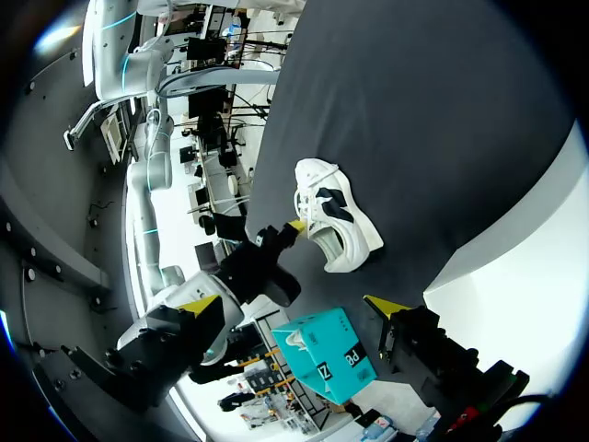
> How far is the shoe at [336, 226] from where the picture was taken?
360 millimetres
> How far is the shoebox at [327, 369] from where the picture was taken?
422 millimetres
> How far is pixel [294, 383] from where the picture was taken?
2602 millimetres
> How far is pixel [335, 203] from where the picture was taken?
380 millimetres
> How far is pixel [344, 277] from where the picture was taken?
500 millimetres
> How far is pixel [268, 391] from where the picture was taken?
2028 millimetres
